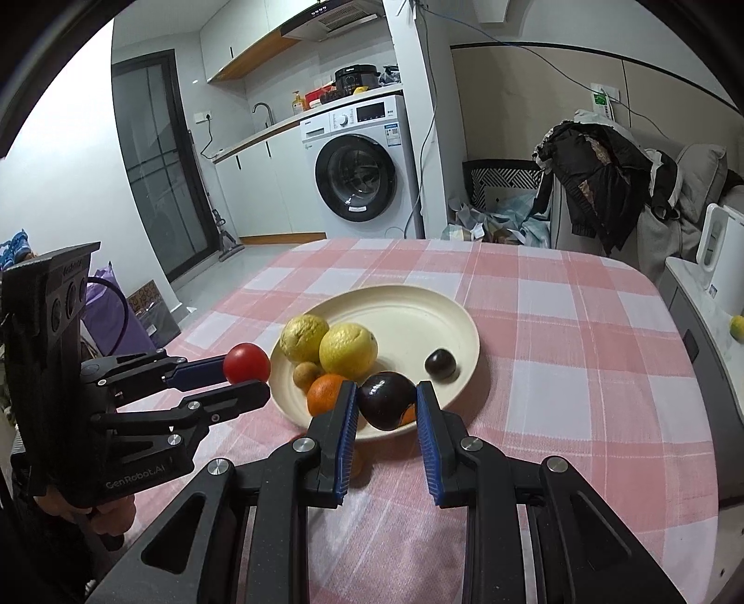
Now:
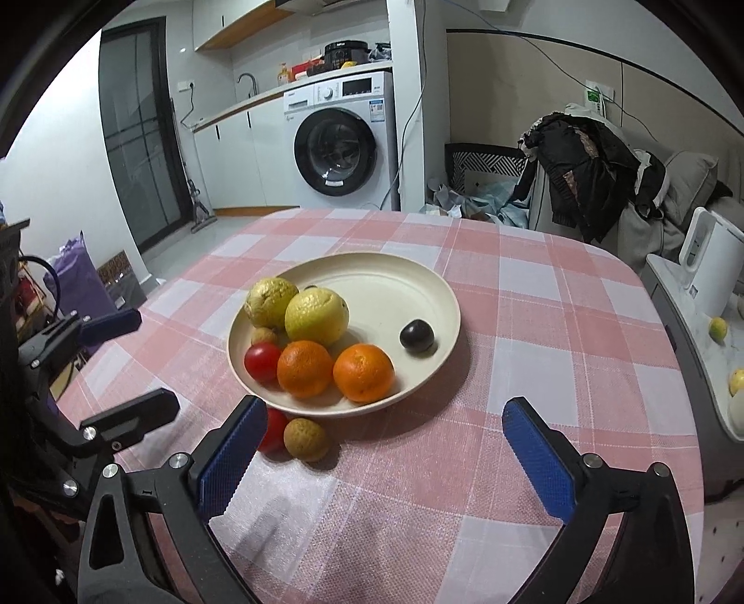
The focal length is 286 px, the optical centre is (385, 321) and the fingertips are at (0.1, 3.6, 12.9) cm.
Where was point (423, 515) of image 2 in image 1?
[446, 524]
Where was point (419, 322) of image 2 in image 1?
[441, 351]
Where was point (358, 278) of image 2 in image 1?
[384, 309]
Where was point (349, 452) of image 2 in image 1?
[380, 471]
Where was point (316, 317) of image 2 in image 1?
[347, 350]
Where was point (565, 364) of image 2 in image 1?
[580, 380]
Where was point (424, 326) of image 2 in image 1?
[446, 355]
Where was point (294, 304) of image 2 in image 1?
[327, 340]
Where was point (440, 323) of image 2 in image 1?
[461, 350]
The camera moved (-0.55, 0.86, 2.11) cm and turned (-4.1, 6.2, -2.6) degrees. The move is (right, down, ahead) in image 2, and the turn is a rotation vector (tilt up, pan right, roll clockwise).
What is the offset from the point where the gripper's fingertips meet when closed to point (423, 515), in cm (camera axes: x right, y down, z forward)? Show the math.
In image 1: (446, 524)
Lens distortion: too large to triangulate
Depth by eye ≈ 13.4 cm
Right of the camera ≈ 2.1 cm
Down from the camera ≈ 11.0 cm
From the fingertips = (right, down, depth) − fingertips = (2.1, 11.0, 13.4) − (0.1, 3.6, 12.9) = (2.0, 7.4, 0.5) cm
Between the fingers? no
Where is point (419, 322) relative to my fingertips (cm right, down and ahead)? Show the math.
In image 1: (441, 351)
Lens distortion: too large to triangulate
Depth by eye ≈ 21.7 cm
Right of the camera = (x − centre x) × depth ÷ focal length = (419 − 385) × 21.7 ÷ 286 = 2.6 cm
Down from the camera = (y − centre y) × depth ÷ focal length = (322 − 321) × 21.7 ÷ 286 = 0.1 cm
From the fingertips = (right, down, depth) − fingertips = (2.6, 0.1, 21.7) − (0.1, 3.6, 12.9) = (2.5, -3.5, 8.8) cm
Between the fingers? no
